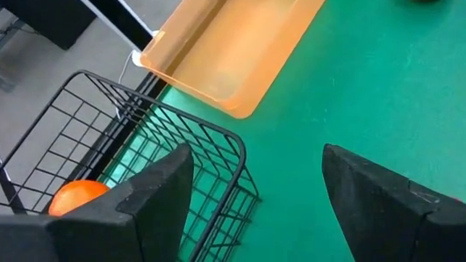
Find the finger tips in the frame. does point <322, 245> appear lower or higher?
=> Point <322, 245> is lower in the frame.
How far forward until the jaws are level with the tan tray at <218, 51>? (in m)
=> 0.360 m in the pointing direction.
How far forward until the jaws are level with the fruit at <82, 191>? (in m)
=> 0.191 m in the pointing direction.
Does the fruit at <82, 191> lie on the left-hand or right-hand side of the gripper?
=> My answer: left.
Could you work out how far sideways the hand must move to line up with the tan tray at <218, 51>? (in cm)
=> About 3.6 cm left.
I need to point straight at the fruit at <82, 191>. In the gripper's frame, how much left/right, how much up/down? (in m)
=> It's 0.196 m left and 0.159 m down in the gripper's frame.
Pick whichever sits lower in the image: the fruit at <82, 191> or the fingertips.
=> The fruit at <82, 191> is lower in the image.
